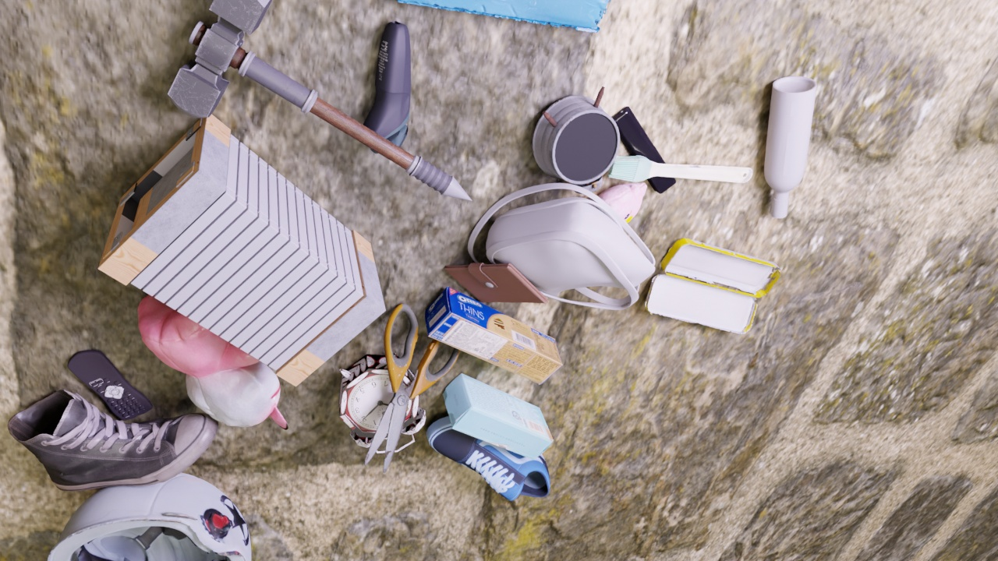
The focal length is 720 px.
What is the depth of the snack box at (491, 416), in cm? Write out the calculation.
Opposite edges: (443, 394), (552, 442)
Physical size ≈ 18.3 cm
Apparent size = √((552 - 443)² + (442 - 394)²) = 119 px
Distance = focal length × physical size / apparent size = 720 × 18.3 / 119 = 110.7 cm
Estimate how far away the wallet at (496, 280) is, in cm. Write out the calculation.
Opposite edges: (443, 268), (547, 301)
Physical size ≈ 14.2 cm
Apparent size = √((547 - 443)² + (301 - 268)²) = 109 px
Distance = focal length × physical size / apparent size = 720 × 14.2 / 109 = 93.8 cm
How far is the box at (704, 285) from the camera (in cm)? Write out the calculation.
Opposite edges: (661, 260), (769, 290)
Physical size ≈ 17.0 cm
Apparent size = √((769 - 661)² + (290 - 260)²) = 112 px
Distance = focal length × physical size / apparent size = 720 × 17.0 / 112 = 109.3 cm
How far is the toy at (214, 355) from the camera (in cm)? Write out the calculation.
Opposite edges: (139, 332), (286, 421)
Physical size ≈ 21.1 cm
Apparent size = √((286 - 139)² + (421 - 332)²) = 172 px
Distance = focal length × physical size / apparent size = 720 × 21.1 / 172 = 88.3 cm
